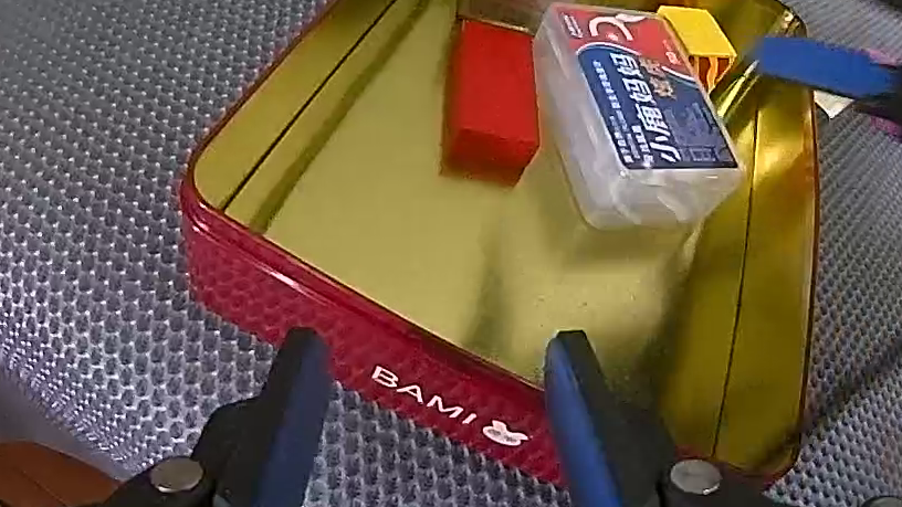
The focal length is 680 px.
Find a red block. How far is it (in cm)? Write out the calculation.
Location: (493, 106)
Edge pixels: (444, 97), (536, 106)
Size in pixels = √((536 - 444)² + (106 - 97)²) = 92 px
Physical size ≈ 3.4 cm
Depth = focal length · physical size / size in pixels = 680 · 3.4 / 92 = 25.1 cm
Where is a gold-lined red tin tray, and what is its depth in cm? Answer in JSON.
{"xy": [778, 286], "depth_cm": 21.0}
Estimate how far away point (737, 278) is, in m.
0.244
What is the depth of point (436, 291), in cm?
21.8
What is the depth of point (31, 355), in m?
0.191
